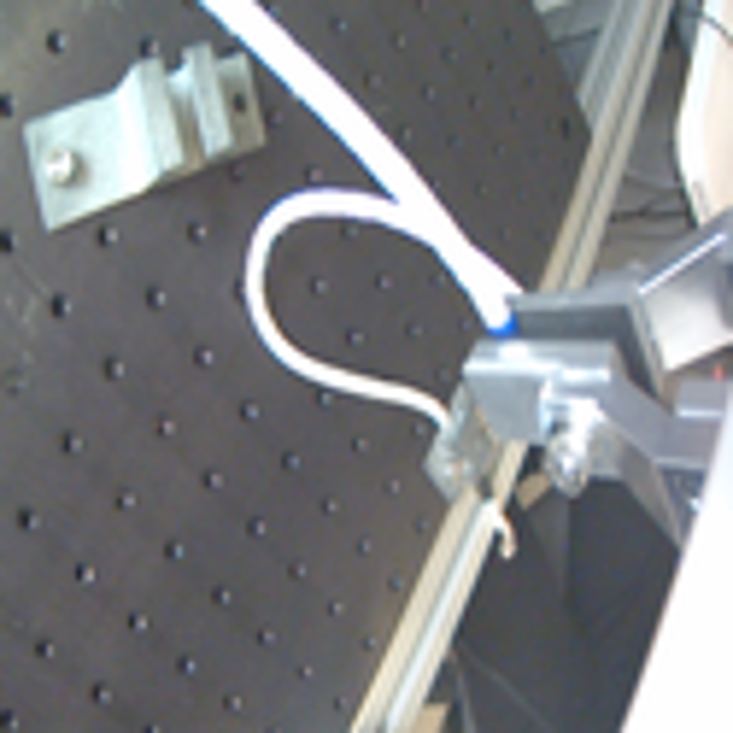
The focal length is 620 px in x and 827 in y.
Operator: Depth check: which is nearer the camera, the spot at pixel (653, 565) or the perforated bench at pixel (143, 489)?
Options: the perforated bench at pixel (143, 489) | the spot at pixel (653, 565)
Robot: the perforated bench at pixel (143, 489)
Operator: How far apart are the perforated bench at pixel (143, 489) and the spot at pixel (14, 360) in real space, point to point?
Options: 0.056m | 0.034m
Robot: 0.056m
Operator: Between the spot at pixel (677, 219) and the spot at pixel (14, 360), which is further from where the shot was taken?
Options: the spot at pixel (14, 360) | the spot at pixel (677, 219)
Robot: the spot at pixel (677, 219)
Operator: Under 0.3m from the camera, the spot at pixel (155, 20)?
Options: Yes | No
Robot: Yes
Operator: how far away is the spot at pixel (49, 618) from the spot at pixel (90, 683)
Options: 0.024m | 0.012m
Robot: 0.024m
